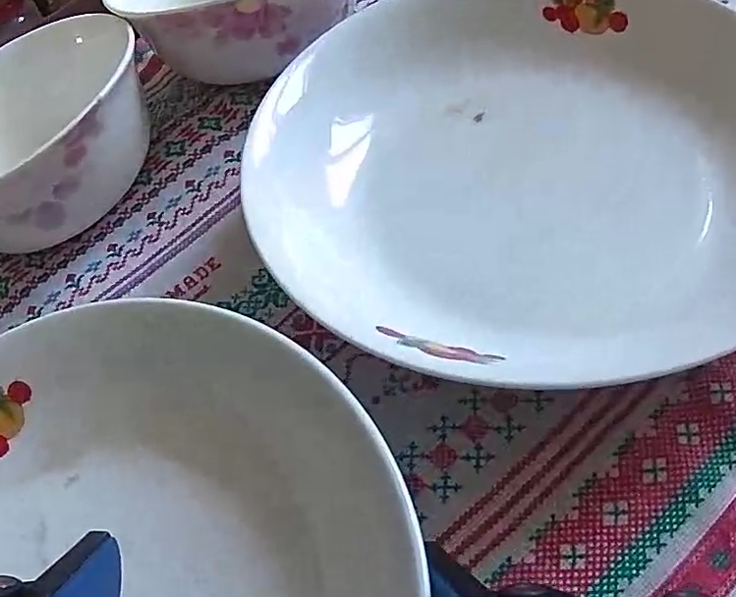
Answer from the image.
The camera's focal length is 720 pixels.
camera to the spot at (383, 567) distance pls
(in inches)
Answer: 4.8in
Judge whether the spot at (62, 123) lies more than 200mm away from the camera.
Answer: yes
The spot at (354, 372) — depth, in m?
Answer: 0.202m
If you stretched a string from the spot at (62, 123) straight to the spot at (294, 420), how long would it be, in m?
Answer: 0.206m
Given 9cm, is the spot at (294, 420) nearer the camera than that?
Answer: no
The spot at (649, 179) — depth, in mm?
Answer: 223mm
